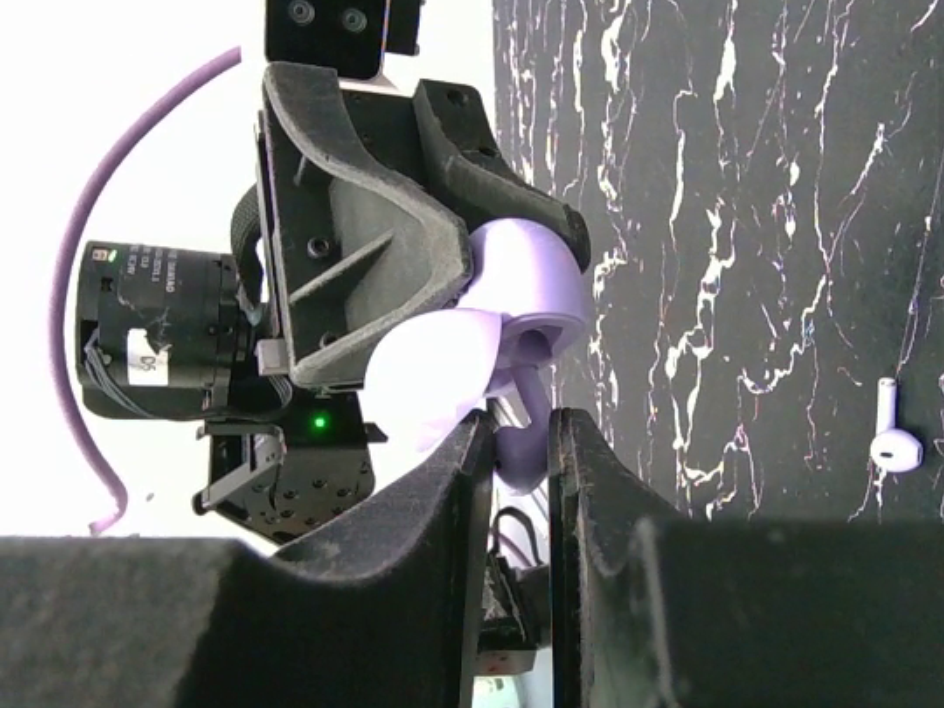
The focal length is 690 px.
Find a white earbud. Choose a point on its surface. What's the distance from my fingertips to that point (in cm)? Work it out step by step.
Where the fingertips would meet: pixel (523, 419), depth ≈ 14.9 cm
White earbud: pixel (895, 450), depth ≈ 24.0 cm
Forward = object depth - fingertip depth = 24.0 - 14.9 = 9.1 cm
Right of the fingertips ≈ 12.6 cm
Down from the fingertips ≈ 2.1 cm
Total distance = √(forward² + right² + down²) = √(9.1² + 12.6² + 2.1²) = 15.7 cm
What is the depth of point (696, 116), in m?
0.345
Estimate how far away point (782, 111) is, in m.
0.286
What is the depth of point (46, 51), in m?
0.547
